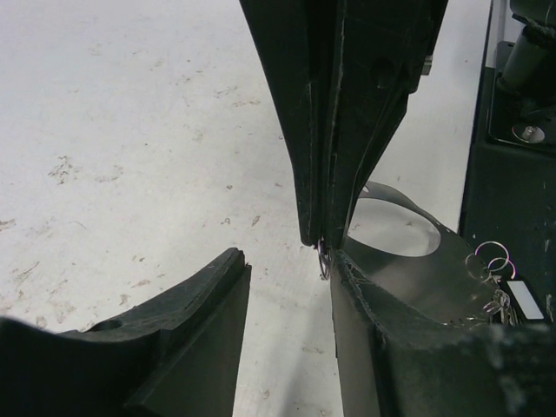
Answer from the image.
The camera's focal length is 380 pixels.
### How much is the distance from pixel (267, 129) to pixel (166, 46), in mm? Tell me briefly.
roughly 217 mm

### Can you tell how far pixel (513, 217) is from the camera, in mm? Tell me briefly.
299 mm.

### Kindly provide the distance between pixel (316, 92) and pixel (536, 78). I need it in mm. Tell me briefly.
Just about 346 mm.

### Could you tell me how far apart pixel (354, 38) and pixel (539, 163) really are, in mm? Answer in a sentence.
It's about 314 mm.

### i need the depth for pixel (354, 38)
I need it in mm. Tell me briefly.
Estimated at 111 mm.

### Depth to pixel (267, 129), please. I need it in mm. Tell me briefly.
382 mm from the camera.

